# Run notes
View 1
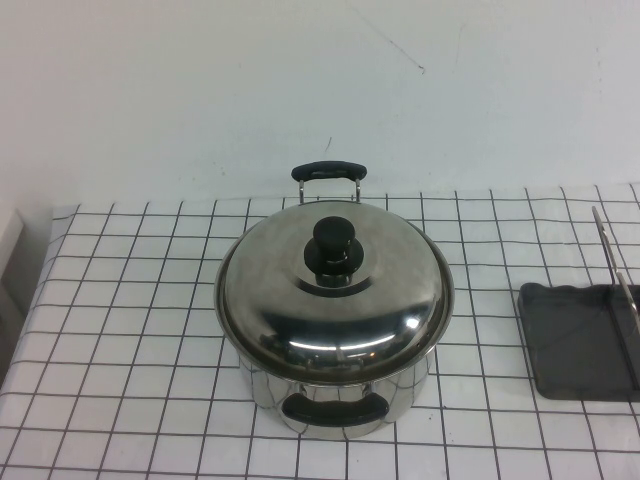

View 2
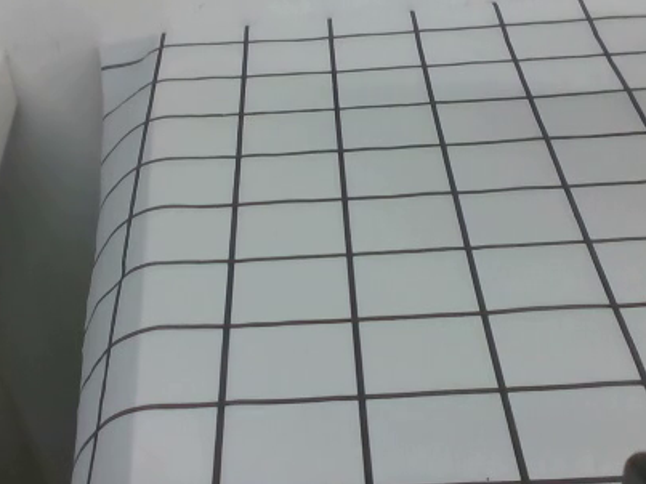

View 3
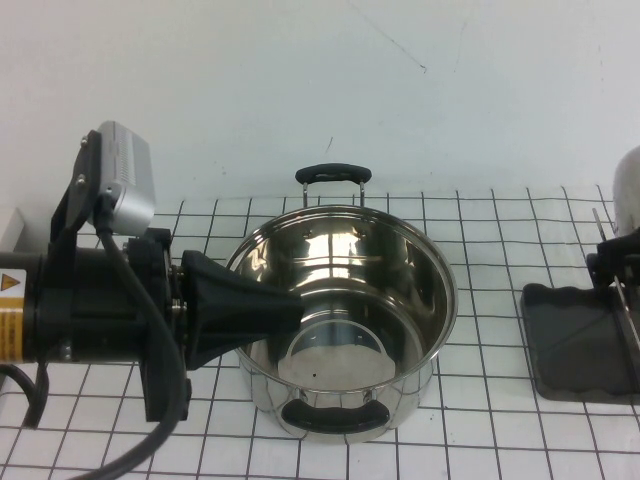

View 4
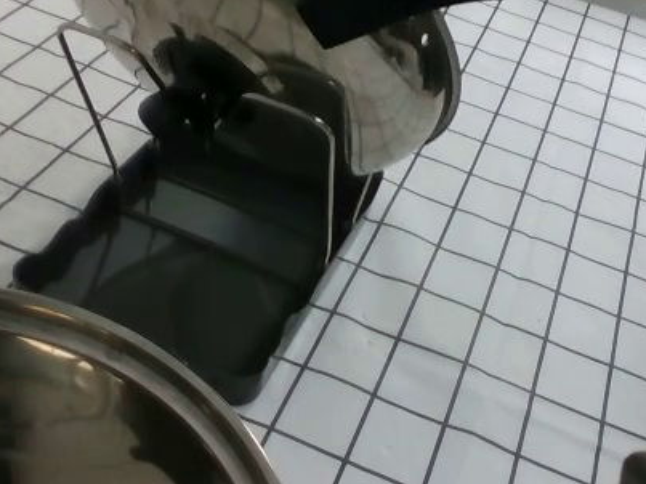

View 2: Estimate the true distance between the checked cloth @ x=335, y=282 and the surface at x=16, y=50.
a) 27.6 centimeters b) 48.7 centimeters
a
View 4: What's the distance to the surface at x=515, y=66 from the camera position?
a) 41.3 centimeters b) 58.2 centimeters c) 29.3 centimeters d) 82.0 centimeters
d
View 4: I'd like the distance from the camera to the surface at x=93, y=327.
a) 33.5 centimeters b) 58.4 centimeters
a
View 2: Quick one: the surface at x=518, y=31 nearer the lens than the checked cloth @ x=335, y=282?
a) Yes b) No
b
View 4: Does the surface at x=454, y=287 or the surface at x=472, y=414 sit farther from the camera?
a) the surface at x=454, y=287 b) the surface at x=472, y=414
a
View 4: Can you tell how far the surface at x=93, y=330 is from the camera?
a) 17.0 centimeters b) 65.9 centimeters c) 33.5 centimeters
c
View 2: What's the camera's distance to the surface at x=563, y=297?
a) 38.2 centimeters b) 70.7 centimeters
a
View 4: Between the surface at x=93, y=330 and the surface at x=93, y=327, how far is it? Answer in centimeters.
0.1 centimeters
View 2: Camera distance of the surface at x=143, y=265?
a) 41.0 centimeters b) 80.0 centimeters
a
